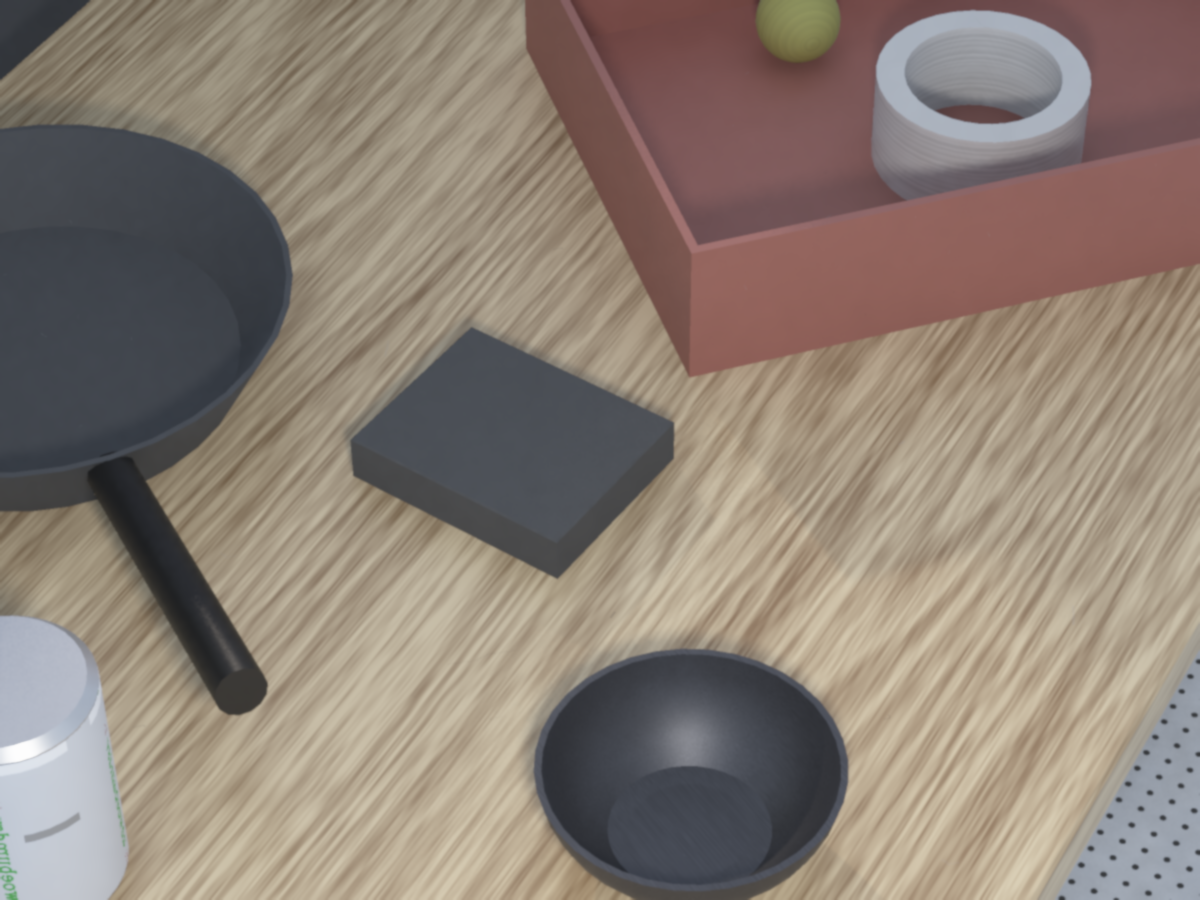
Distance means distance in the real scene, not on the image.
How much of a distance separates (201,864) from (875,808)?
27.0 cm

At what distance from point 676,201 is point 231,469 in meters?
0.270

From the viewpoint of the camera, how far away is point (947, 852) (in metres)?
1.271

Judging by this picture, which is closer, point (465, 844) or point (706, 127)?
point (465, 844)

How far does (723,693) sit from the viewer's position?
4.247ft

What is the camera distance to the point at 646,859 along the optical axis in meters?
1.264

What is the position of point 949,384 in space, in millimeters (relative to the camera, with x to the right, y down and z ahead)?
(160, -30, 1465)

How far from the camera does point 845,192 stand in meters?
1.558

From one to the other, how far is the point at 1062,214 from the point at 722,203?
0.173 m

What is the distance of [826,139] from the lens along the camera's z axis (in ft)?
5.208

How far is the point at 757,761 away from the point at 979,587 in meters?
0.145

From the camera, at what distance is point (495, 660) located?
52.97 inches

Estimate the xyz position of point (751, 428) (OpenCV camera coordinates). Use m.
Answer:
(0.068, -0.010, 1.445)

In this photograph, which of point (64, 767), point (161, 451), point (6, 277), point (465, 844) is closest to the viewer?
point (64, 767)

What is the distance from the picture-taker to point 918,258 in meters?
1.462

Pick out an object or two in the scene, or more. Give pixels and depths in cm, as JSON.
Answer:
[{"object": "bowl", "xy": [691, 775], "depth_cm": 129.4}]

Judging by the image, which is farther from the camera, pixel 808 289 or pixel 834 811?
pixel 808 289

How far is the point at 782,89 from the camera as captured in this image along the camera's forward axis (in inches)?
63.63
